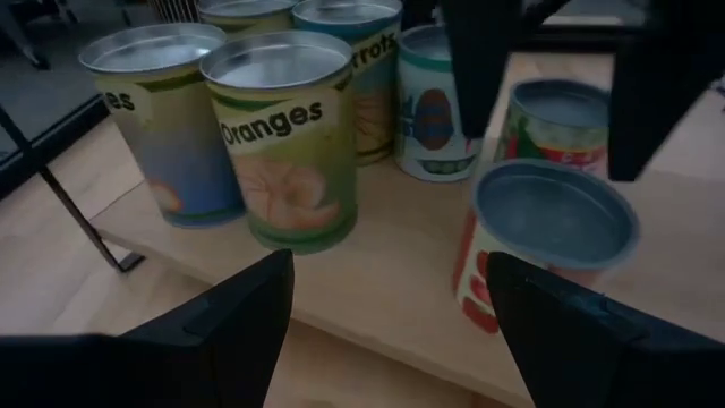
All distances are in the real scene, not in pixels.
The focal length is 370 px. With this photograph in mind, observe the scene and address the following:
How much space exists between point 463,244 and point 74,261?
0.276 metres

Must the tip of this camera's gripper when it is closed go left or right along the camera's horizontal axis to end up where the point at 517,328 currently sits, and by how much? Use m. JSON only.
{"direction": "right", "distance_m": 0.028}

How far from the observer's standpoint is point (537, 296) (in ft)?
0.268

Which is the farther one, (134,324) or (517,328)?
(134,324)

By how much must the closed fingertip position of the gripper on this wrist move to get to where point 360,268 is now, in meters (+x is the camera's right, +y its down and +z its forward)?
(-0.013, 0.015, 0.094)

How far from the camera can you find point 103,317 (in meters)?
0.230

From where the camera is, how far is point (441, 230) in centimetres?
22.4

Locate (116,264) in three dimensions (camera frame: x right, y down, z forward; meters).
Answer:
(-0.175, 0.040, 0.255)

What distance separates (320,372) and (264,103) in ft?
0.475

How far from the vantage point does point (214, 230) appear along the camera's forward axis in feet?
0.735

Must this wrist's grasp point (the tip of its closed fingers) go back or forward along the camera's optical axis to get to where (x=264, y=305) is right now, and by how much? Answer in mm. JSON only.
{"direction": "back", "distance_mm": 28}

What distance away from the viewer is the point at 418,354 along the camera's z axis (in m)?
0.167

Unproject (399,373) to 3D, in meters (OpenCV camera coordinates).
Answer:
(0.019, 0.091, 0.200)

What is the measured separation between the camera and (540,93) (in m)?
0.240

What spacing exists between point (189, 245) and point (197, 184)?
0.040 metres

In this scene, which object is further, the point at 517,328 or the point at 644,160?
the point at 644,160

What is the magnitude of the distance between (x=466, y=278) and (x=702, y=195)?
19.8 centimetres

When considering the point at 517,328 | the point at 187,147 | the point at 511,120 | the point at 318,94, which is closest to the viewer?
the point at 517,328

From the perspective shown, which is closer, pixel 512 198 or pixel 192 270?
pixel 512 198

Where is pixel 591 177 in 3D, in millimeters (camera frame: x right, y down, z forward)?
(104, -14, 167)

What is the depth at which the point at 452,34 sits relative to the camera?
145 millimetres

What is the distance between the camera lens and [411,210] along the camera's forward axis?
0.781 feet

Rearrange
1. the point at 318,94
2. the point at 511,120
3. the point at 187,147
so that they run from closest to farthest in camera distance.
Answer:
the point at 318,94 → the point at 187,147 → the point at 511,120

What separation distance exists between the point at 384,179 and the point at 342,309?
10.8 centimetres

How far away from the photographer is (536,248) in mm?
144

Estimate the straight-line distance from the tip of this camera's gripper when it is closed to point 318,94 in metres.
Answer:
0.083

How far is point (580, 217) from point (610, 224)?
0.011 metres
